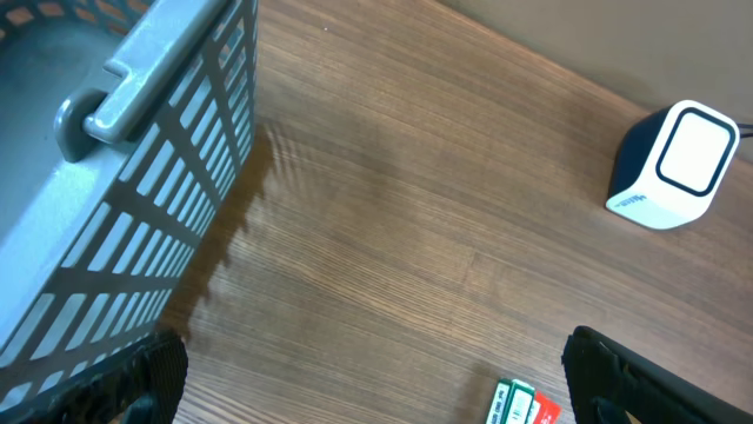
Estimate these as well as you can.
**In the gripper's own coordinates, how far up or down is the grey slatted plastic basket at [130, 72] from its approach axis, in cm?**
Go 6.0 cm up.

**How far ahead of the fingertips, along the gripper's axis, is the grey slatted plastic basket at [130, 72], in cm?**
Still 5.6 cm.

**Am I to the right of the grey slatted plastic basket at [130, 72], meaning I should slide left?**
Yes.

